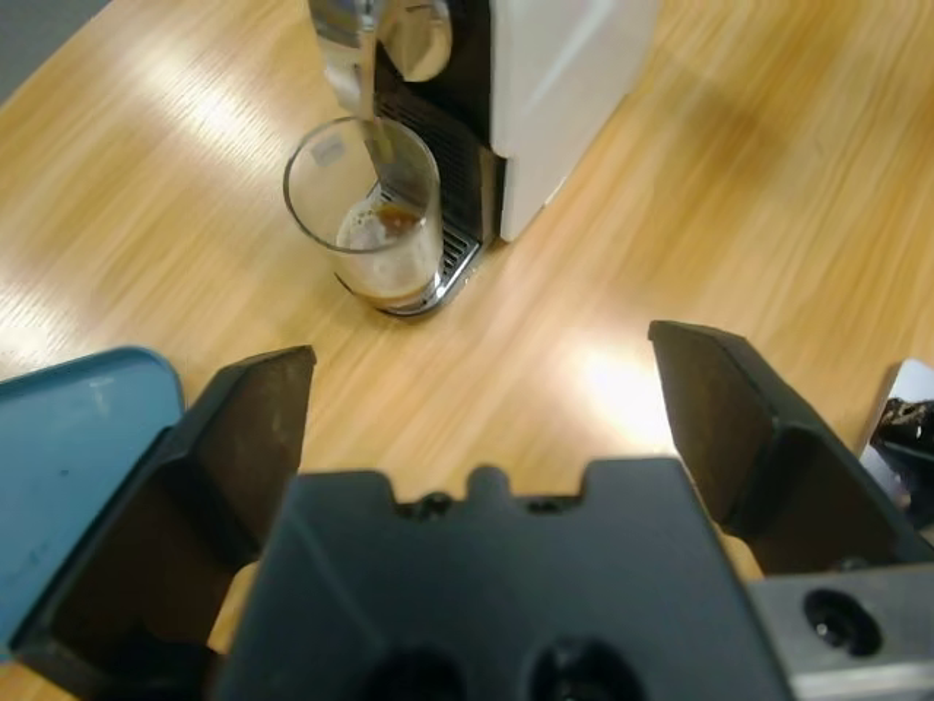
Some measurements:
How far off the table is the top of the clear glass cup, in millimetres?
104 mm
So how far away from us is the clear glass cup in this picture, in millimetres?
275 mm
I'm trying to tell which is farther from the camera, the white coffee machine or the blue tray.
the blue tray
